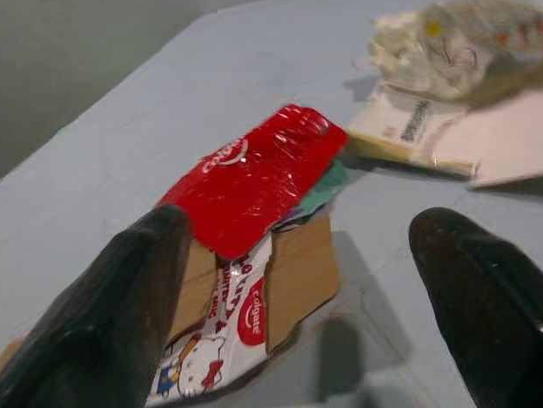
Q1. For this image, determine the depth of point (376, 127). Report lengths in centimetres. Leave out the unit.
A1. 23.4

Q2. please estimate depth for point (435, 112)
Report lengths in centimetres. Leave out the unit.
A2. 23.5

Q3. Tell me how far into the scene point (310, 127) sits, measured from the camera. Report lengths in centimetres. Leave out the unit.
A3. 22.4

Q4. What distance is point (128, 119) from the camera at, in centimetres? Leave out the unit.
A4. 41.4

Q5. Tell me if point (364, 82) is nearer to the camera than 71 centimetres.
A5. yes

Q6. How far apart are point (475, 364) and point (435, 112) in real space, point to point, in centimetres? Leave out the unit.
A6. 20.0

